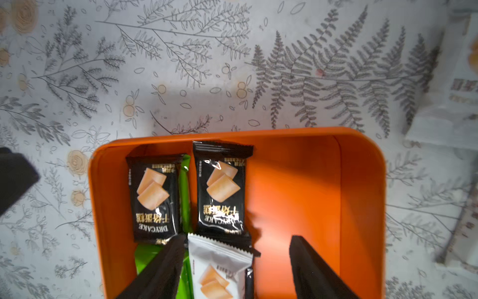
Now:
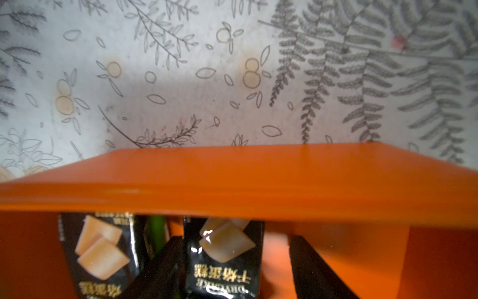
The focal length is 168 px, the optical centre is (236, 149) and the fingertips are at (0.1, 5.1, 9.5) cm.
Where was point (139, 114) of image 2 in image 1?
[174, 115]
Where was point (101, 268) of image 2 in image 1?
[151, 202]
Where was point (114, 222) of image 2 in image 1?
[162, 171]
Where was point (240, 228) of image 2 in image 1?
[230, 178]
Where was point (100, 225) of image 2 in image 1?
[154, 173]
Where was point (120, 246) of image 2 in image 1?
[164, 186]
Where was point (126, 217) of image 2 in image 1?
[170, 167]
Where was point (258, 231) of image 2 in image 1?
[241, 178]
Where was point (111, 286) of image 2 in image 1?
[156, 214]
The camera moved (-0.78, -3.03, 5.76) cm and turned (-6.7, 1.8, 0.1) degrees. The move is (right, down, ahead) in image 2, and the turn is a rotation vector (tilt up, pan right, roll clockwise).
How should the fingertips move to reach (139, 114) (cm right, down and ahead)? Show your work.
Match in image 1: (174, 115)
Lens distortion: small
With the camera's turn undone = (174, 115) rotated by (6.7, -1.8, -0.1) degrees = (166, 94)
Shift in x = 166 - 139 = 27 px
Pixels from centre = 166 - 236 = -70 px
Depth = (focal length * move right - pixels from centre * move ahead) / shift = (168 * (-0.78) - (-70) * 5.76) / 27 = (-131.04 - (-403.2)) / 27 = 272.16 / 27 = 10.1 cm
Right of the camera = (x - centre x) * depth / focal length = (139 - 236) * 10.1 / 168 = -5.8 cm
Down from the camera = (y - centre y) * depth / focal length = (114 - 149) * 10.1 / 168 = -2.1 cm
From the fingertips = (right, down, depth) - fingertips = (-5.8, -2.1, 10.1) - (0.1, 5.1, 9.5) = (-5.9, -7.2, 0.6) cm
Between the fingers? no
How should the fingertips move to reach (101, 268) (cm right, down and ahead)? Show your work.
Match in image 1: (151, 202)
Lens distortion: small
With the camera's turn undone = (151, 202) rotated by (6.7, -1.8, -0.1) degrees = (147, 182)
Shift in y = 182 - 268 = -86 px
Pixels from centre = 182 - 149 = 33 px
Depth = (focal length * move down - pixels from centre * move ahead) / shift = (168 * (-3.03) - 33 * 5.76) / (-86) = (-509.04 - 190.08) / (-86) = -699.12 / (-86) = 8.1 cm
Right of the camera: about -6.6 cm
Down from the camera: about 5.4 cm
From the fingertips = (right, down, depth) - fingertips = (-6.6, 5.4, 8.1) - (0.1, 5.1, 9.5) = (-6.7, 0.3, -1.4) cm
Between the fingers? no
